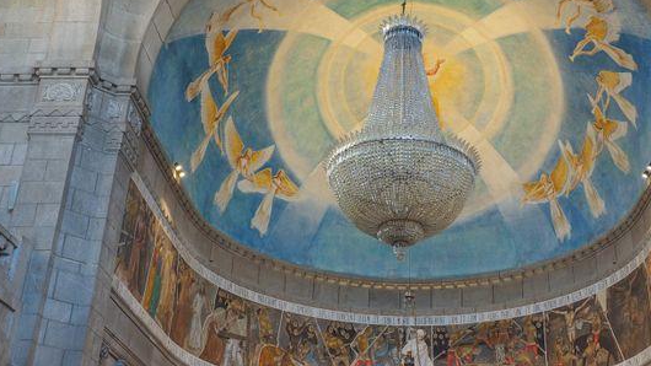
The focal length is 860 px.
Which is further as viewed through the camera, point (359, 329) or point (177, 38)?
point (359, 329)

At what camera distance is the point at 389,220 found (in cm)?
1120

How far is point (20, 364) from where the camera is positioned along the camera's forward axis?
34.5 ft

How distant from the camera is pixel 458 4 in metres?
17.0

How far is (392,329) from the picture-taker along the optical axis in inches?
728

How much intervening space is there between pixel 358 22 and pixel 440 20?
5.52 ft

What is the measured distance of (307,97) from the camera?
18.4m

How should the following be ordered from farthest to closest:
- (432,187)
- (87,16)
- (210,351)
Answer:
(210,351), (87,16), (432,187)

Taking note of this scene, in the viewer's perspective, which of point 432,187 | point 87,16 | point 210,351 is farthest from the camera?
point 210,351

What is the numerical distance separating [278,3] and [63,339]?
800 cm

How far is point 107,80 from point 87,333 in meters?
3.69

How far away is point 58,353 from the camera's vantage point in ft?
35.3

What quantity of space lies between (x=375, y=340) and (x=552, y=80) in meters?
6.59

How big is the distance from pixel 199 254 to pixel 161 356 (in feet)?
8.69

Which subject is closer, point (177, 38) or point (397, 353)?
point (177, 38)

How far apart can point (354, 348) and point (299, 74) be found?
19.2 feet

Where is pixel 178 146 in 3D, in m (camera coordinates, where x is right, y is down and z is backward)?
(-2.59, -0.64, -15.60)

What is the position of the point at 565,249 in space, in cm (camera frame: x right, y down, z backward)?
(500, 140, -1760)

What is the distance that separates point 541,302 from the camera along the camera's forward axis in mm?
17627

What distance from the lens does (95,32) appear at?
42.0 feet

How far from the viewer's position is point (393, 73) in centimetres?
1241

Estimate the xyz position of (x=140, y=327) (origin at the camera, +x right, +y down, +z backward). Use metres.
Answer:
(-2.77, 2.18, -13.30)

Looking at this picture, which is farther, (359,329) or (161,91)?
(359,329)
